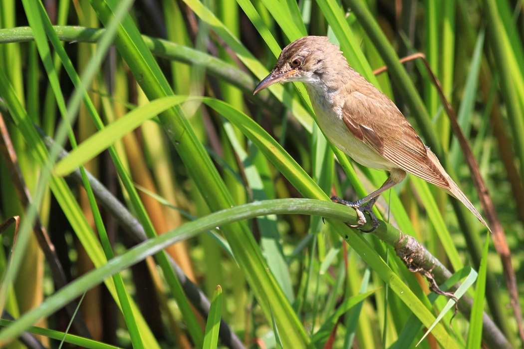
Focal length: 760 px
**Question:** Give me the depth of the brown bird at (360,121).
A: 662 mm
B: 409 mm
C: 1070 mm
**Answer:** B: 409 mm

